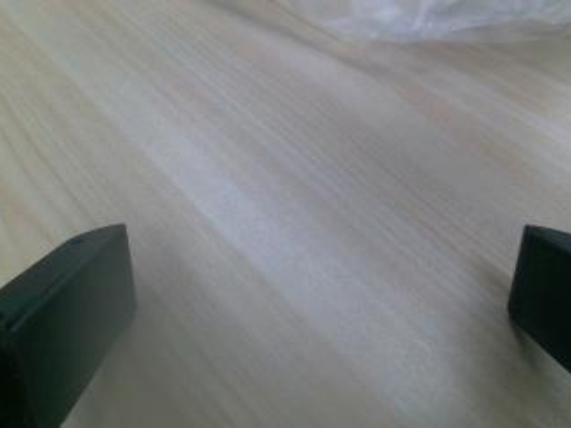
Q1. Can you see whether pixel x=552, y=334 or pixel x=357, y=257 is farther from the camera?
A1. pixel x=357, y=257

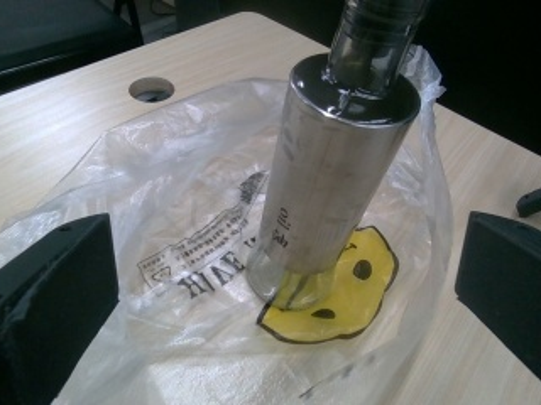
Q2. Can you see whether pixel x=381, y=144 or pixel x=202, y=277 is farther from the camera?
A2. pixel x=202, y=277

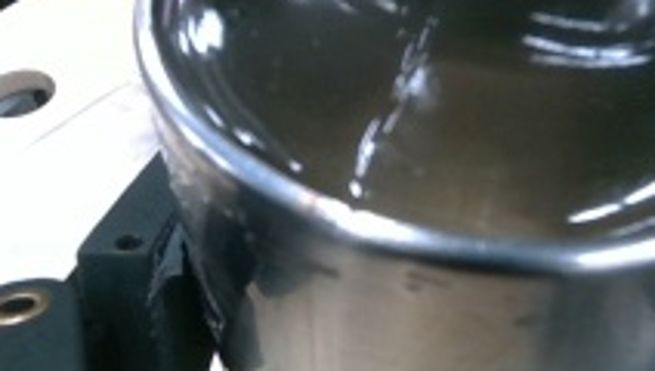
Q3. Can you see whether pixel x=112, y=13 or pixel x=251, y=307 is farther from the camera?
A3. pixel x=112, y=13

